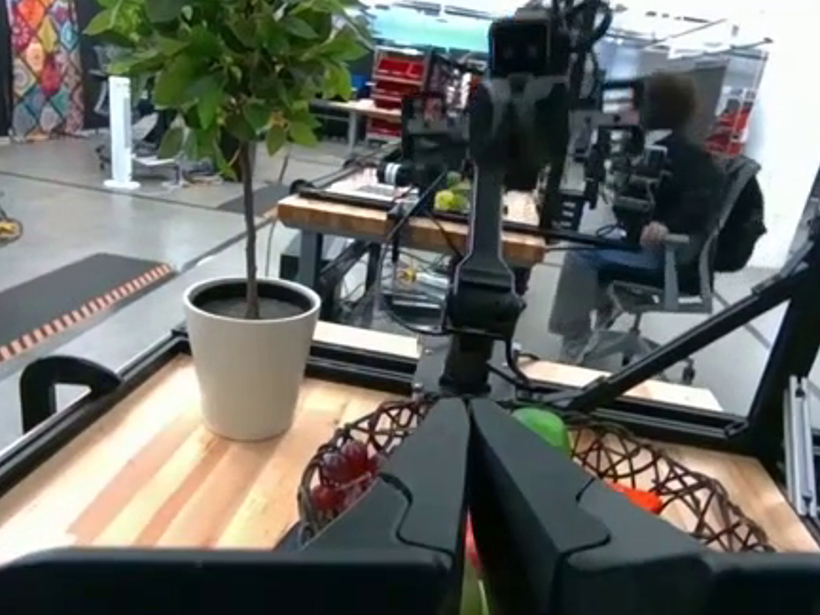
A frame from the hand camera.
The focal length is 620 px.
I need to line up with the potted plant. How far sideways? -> Left 14.5 cm.
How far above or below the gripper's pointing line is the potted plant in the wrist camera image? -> Up 9.6 cm.
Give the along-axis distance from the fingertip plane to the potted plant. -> 40.1 cm.
